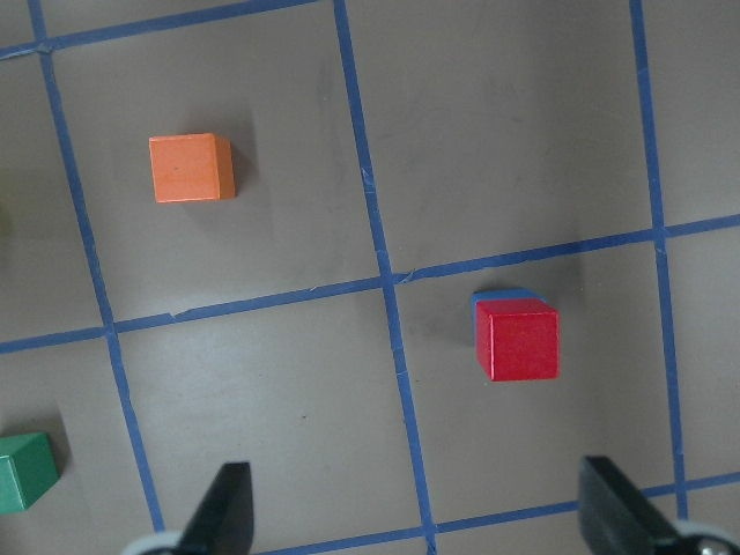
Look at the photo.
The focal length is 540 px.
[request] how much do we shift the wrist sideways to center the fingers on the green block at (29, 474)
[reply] 30.4 cm to the left
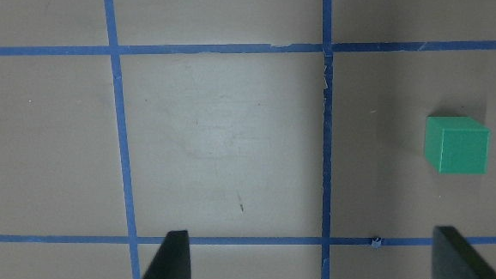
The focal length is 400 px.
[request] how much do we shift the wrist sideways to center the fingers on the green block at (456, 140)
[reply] 16.9 cm to the right
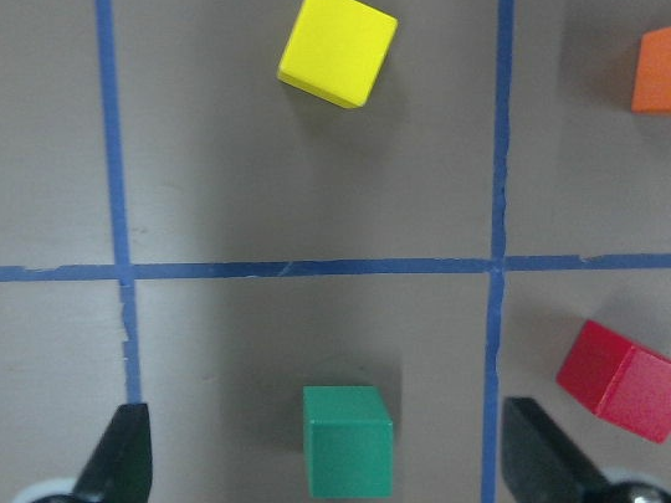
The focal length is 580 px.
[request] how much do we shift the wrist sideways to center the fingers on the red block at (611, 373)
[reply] 18.8 cm to the right
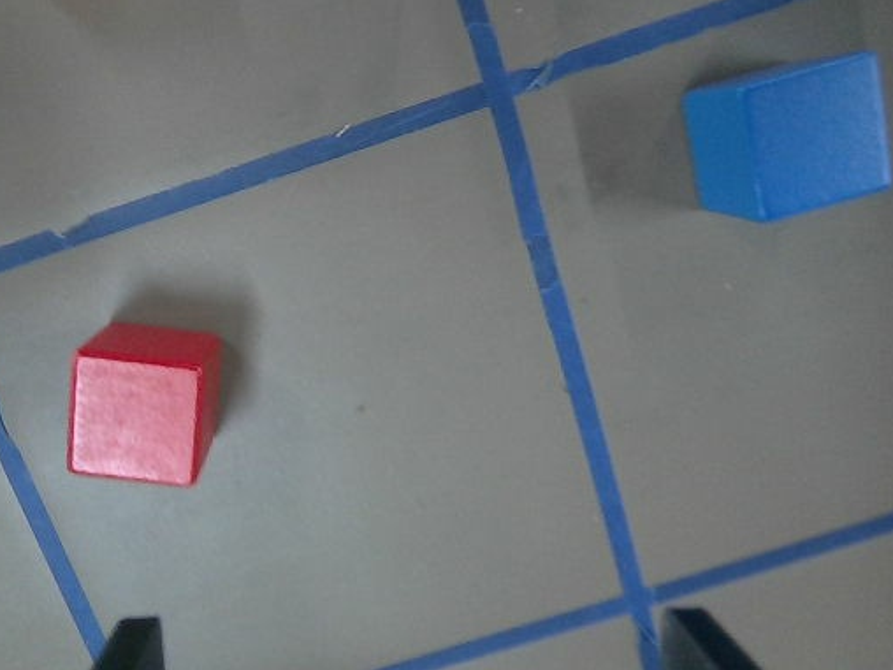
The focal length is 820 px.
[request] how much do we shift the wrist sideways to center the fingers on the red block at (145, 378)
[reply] 8.7 cm to the left
